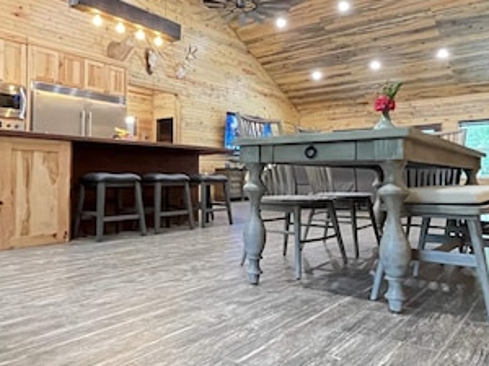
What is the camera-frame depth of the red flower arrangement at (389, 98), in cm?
229.9
